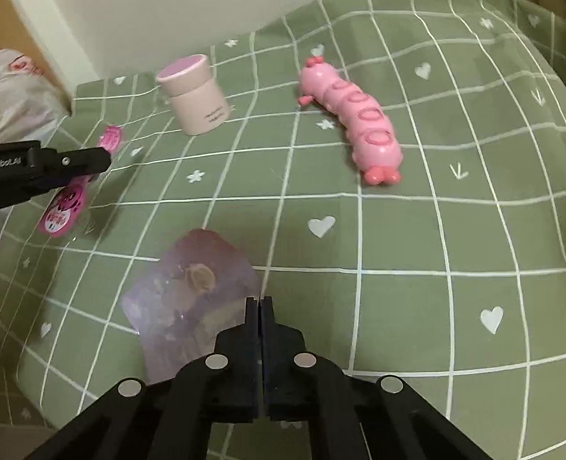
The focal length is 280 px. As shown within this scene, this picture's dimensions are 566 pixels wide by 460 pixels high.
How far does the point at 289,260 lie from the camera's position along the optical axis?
0.559 feet

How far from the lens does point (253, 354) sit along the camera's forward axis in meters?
0.083

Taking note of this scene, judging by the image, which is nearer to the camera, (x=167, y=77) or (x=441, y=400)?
(x=441, y=400)

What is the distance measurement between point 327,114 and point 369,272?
168 mm

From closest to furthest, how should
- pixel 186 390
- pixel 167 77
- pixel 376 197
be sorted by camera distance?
pixel 186 390 → pixel 376 197 → pixel 167 77

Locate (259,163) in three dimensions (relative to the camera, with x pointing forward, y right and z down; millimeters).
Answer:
(233, -19, -57)

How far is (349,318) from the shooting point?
13.9 cm

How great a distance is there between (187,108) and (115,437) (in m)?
0.261

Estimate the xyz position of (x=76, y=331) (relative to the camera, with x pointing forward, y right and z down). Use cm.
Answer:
(16.6, -16.3, 8.2)

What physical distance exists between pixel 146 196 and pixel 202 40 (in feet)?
0.708

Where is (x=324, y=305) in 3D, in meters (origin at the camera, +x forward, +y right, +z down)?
(0.147, 0.023, 0.041)

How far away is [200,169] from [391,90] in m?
0.194

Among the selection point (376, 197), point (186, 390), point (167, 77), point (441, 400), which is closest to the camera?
point (186, 390)

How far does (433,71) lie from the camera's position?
19.6cm

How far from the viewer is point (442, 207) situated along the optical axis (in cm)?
16.5

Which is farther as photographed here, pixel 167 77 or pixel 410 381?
pixel 167 77

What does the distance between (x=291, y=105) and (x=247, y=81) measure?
68mm

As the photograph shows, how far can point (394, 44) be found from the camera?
207 mm

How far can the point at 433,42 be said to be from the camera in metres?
0.194

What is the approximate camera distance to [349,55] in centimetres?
23.2

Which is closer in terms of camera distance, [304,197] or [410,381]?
[410,381]

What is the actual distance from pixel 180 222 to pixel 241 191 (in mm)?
55

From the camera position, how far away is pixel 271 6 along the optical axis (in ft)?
0.788
